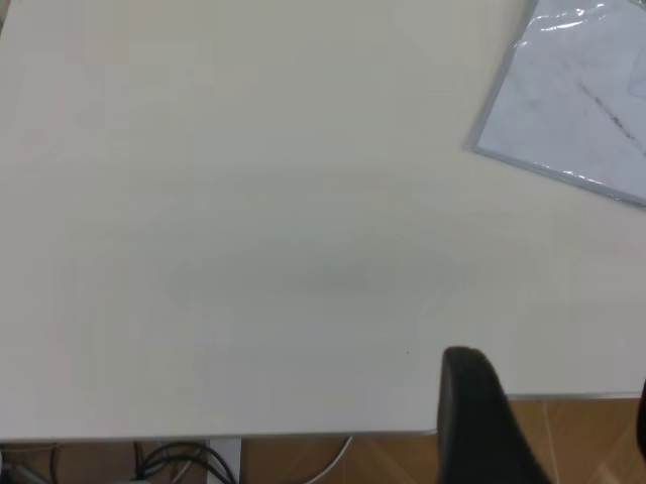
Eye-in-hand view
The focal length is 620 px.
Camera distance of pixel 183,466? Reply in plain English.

The camera is 1161 millimeters from pixel 183,466.

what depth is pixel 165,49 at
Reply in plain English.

594 millimeters or so.

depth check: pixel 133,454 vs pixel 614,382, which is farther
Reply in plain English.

Pixel 133,454, it's more distant.

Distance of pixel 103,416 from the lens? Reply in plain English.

Somewhere near 449 millimeters.

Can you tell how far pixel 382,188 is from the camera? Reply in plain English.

I'd say 535 millimeters.

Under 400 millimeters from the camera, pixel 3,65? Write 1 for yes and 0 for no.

0

